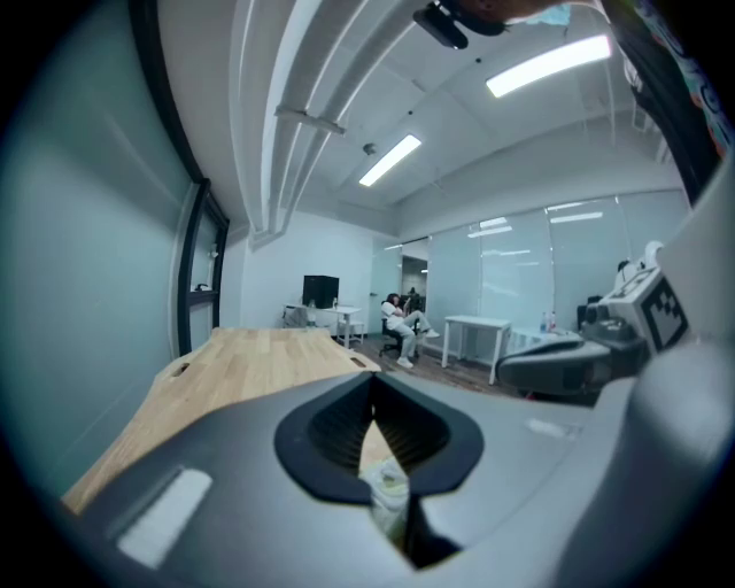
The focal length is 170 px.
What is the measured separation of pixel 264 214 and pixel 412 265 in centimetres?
333.5

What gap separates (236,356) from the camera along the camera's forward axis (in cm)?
59.3

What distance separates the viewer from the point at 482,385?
1788mm

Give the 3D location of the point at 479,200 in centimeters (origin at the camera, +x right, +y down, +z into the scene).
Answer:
(200.5, -160.8, 267.2)

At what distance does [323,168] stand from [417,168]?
183.2 cm

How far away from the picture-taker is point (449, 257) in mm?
3208

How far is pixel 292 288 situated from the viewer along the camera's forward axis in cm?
308.5

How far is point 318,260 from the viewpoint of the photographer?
336.9 cm

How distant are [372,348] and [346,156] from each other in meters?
3.529

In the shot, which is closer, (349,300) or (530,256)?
(530,256)

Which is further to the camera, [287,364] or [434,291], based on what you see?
[434,291]

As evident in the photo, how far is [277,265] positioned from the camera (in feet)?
9.679

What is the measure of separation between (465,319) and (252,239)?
343.1 cm

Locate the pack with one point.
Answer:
[385, 486]

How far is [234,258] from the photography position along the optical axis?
174.8 centimetres

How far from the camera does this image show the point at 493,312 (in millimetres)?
2416

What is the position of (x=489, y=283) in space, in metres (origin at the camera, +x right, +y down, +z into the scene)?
(1.962, -0.077, 2.512)

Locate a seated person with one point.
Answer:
[402,322]

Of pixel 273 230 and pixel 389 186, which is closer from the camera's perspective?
pixel 273 230
